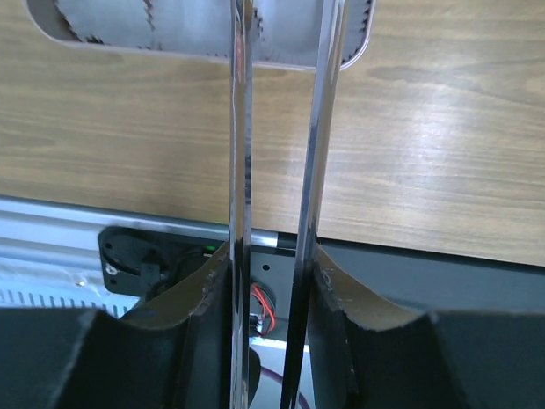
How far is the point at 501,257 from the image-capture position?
288 millimetres

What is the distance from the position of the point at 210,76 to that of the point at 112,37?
0.213 ft

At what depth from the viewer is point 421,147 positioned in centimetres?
25.3

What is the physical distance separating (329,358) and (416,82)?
0.22 m

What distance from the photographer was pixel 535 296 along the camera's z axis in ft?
0.99

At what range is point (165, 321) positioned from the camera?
0.213ft

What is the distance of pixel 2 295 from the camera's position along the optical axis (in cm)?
34.7

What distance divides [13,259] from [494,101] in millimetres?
430

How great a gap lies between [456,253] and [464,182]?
6.6cm

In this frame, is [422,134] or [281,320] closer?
[422,134]

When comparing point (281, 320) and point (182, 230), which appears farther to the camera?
point (281, 320)

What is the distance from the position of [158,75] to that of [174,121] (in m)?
0.03

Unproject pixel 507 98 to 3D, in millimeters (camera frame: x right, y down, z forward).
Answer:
(162, -73, 234)

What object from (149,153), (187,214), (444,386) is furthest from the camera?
(187,214)

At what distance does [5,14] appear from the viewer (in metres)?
0.24

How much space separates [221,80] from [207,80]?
1.0cm

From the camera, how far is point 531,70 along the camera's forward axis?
22.6cm

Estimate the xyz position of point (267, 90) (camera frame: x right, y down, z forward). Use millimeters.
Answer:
(-3, -81, 245)

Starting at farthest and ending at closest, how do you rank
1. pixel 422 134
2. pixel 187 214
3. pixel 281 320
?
pixel 281 320
pixel 187 214
pixel 422 134

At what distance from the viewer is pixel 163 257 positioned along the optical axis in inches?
12.21

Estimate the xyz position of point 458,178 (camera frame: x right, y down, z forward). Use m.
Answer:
(0.143, -0.020, 0.262)

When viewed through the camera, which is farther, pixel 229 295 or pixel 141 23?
pixel 141 23

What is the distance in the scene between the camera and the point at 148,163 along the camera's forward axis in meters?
0.28
